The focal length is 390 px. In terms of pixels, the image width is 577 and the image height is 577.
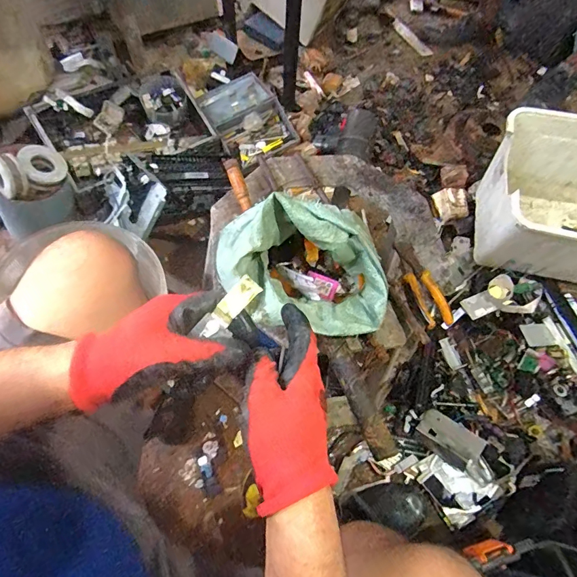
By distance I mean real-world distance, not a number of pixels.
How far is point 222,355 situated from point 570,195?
45.95 inches

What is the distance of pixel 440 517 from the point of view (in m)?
0.77

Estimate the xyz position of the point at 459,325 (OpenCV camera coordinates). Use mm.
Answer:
(430, 93, 982)

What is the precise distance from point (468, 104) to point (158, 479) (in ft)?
4.72

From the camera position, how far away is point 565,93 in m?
1.35

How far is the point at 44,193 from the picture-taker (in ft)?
2.87

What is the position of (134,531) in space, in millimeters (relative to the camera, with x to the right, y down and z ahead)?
(-151, 239, 385)

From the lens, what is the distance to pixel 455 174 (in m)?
1.15

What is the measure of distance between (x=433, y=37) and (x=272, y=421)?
1696mm

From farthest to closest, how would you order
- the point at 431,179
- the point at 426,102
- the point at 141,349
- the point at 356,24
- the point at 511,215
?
the point at 356,24, the point at 426,102, the point at 431,179, the point at 511,215, the point at 141,349

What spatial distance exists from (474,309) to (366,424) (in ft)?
2.05

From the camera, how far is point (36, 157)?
2.817ft

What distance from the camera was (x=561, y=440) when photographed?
2.751ft

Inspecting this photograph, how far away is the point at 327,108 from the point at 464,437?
1.04m

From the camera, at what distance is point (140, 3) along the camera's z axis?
4.274 feet

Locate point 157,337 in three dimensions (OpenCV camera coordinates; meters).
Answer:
(-0.105, 0.039, 0.314)

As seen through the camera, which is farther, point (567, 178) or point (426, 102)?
point (426, 102)

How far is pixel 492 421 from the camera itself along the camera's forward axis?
2.780ft

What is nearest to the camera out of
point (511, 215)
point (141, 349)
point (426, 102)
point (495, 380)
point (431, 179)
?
point (141, 349)

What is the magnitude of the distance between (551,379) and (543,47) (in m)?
1.27

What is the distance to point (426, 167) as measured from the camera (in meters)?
1.21

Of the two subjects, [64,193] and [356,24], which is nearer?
[64,193]
